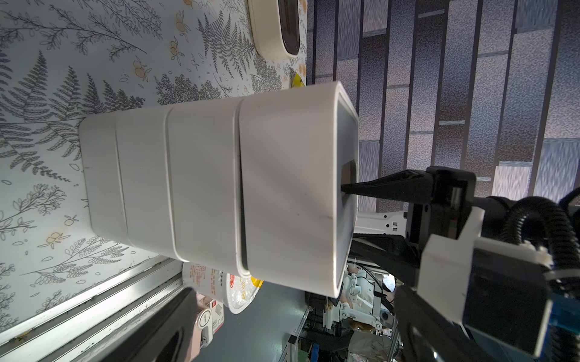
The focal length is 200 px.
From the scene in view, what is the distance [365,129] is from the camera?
0.772 m

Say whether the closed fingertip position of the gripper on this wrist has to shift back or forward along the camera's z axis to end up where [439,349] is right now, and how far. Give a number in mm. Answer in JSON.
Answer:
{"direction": "back", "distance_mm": 30}

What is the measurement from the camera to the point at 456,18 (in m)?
0.640

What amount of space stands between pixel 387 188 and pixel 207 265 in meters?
0.159

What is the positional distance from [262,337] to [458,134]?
832 mm

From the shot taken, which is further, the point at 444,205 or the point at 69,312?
the point at 69,312

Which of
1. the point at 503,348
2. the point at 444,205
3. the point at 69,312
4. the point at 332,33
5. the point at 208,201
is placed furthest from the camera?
the point at 332,33

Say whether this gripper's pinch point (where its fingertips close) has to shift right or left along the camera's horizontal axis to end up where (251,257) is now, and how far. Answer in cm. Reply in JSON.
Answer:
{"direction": "left", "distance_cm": 2.6}

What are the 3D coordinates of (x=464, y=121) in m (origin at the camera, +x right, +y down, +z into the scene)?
(0.552, -0.177, 0.656)

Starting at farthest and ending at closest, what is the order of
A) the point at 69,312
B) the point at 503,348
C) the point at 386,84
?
the point at 386,84 > the point at 69,312 > the point at 503,348

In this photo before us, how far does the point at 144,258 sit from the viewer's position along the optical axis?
0.836 ft

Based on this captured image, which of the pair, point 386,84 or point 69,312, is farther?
point 386,84

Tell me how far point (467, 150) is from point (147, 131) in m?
0.846

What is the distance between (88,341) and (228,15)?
0.468 m

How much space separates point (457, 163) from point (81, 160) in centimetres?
88.7

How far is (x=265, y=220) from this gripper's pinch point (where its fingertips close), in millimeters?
42

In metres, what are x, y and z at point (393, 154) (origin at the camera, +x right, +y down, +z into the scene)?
(0.367, -0.088, 0.745)

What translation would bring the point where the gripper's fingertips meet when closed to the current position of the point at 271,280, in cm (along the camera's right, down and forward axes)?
(-1.4, 1.0, 3.6)

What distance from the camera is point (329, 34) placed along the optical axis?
788 millimetres

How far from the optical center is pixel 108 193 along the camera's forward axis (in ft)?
0.596

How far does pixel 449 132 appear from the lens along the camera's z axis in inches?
26.59

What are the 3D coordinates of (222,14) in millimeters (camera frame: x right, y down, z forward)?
(-122, -268, 351)

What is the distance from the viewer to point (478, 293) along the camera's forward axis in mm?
90

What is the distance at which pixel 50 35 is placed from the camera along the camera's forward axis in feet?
0.563

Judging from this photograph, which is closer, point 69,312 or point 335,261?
point 335,261

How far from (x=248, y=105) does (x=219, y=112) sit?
0.020 m

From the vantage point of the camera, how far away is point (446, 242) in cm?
11.5
